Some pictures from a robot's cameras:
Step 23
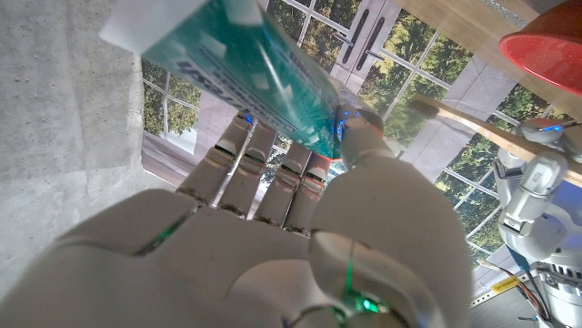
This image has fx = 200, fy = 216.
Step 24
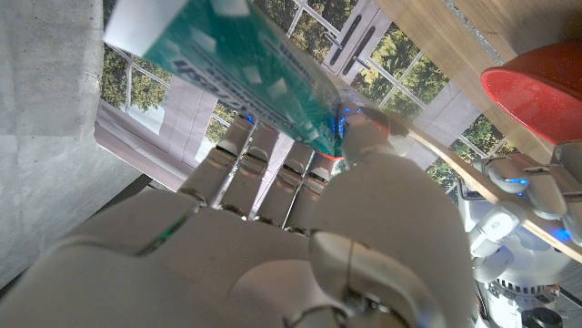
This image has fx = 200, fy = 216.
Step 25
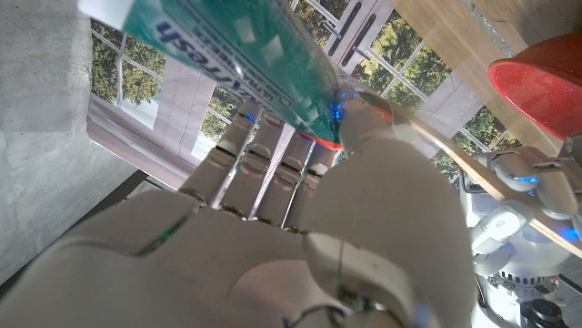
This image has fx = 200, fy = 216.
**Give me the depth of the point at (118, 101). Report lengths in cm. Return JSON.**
{"result_cm": 69.7}

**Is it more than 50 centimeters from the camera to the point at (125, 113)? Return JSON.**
{"result": true}

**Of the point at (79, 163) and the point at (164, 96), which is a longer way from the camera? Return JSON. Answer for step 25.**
{"result": "point at (79, 163)"}

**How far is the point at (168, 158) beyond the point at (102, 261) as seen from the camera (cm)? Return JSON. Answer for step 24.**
{"result_cm": 74.1}

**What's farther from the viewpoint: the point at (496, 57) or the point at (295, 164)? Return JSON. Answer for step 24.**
{"result": "point at (496, 57)"}

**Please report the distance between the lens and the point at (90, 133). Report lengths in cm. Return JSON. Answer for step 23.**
{"result_cm": 65.8}

